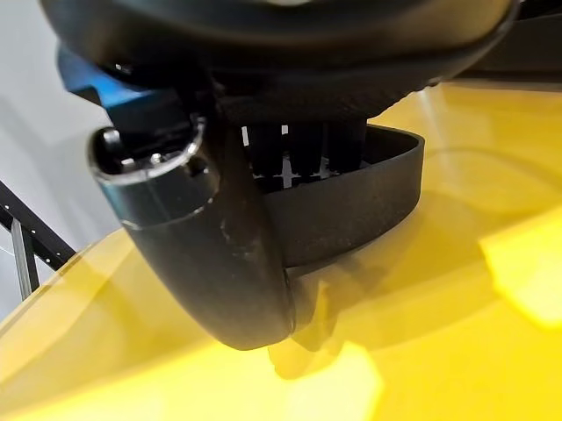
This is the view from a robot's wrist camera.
Depth comparison between point (x=234, y=291) and point (x=196, y=24): which is farther?
Answer:
It would be point (x=234, y=291).
From where this photo was taken, how far away is point (x=248, y=110)?
Answer:
Somewhere near 0.063 m.
Point (x=264, y=108) — depth?
Answer:
About 0.064 m.
Find the depth of point (x=267, y=336).
Answer:
It's roughly 0.080 m from the lens.
Distance of point (x=135, y=37) from the lens?
Answer:
Roughly 0.044 m.
Length of the straight line joining point (x=234, y=291) and point (x=264, y=108)?
Answer:
Close to 0.046 m.
Looking at this photo, what's the depth of point (x=362, y=238)?
Answer:
It's roughly 0.093 m from the lens.
Estimate how far point (x=196, y=24) lies from point (x=267, y=336) in the physical scene.
Answer:
~0.077 m
